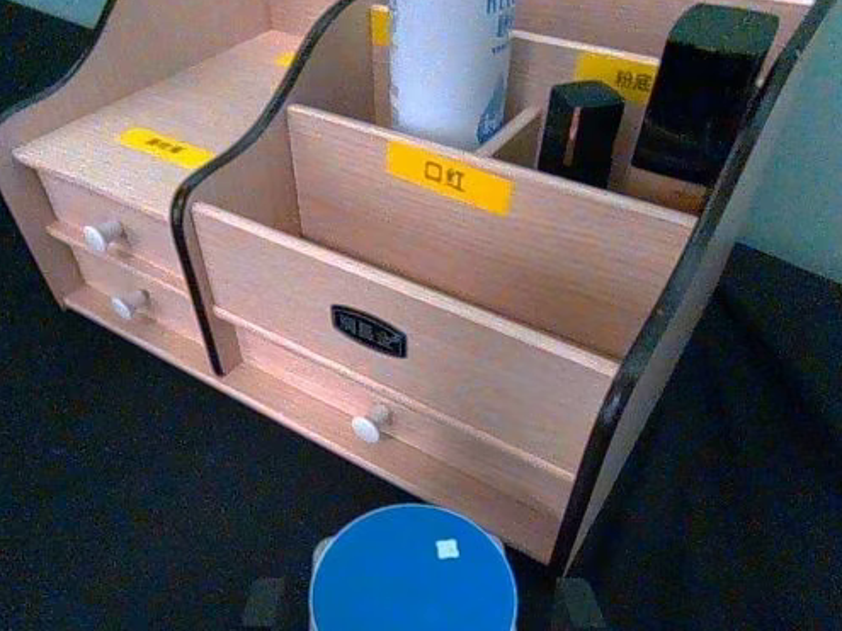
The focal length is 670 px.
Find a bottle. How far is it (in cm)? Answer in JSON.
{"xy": [451, 21], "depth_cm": 21.7}
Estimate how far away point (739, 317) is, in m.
0.316
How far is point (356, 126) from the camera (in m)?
0.247
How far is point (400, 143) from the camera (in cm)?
23.9
